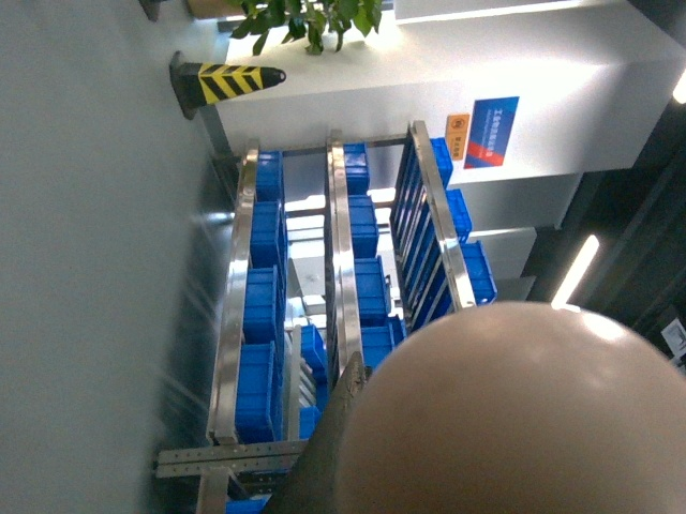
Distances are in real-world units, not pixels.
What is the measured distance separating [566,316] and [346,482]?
51 millimetres

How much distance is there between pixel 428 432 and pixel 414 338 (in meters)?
0.02

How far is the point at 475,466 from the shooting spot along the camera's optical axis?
6.5 cm

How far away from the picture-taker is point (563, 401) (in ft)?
0.22

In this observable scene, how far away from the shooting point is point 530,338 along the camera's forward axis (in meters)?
0.08

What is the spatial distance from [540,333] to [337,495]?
0.05 m

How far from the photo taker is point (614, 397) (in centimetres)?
6.7

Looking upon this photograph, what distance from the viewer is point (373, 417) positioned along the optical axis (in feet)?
0.26

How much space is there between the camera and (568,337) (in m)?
0.07

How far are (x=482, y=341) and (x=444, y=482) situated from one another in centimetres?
2.5

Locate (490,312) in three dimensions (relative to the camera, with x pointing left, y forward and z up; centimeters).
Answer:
(-2.7, 8.4, -0.9)

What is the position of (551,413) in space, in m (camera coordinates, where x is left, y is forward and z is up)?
(-0.031, 0.067, -0.023)

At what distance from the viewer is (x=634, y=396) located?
0.07 m

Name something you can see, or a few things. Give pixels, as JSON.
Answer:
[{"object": "tray", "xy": [257, 391]}]

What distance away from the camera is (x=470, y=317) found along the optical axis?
0.09 meters
